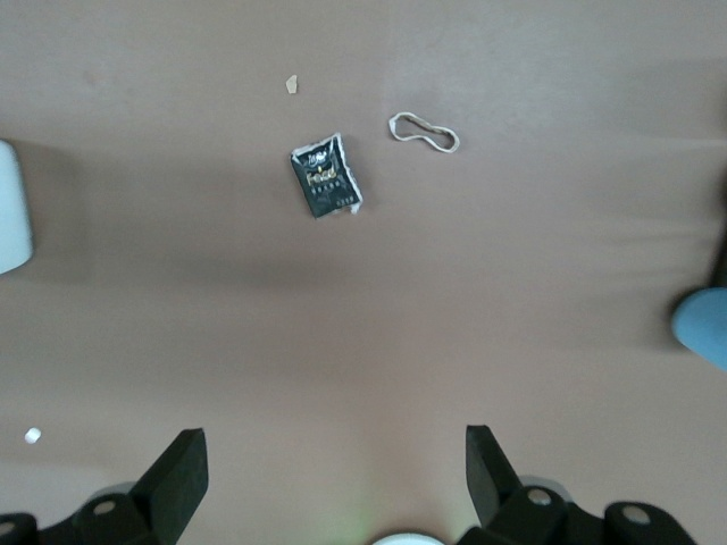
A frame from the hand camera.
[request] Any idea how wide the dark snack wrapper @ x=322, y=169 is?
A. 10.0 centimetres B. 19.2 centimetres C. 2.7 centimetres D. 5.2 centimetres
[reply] D
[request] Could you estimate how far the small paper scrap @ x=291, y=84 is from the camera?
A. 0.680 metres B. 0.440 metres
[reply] B
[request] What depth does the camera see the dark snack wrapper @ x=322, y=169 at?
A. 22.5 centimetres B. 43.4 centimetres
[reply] B
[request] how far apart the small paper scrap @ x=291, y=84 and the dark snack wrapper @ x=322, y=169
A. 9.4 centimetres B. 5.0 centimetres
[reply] A
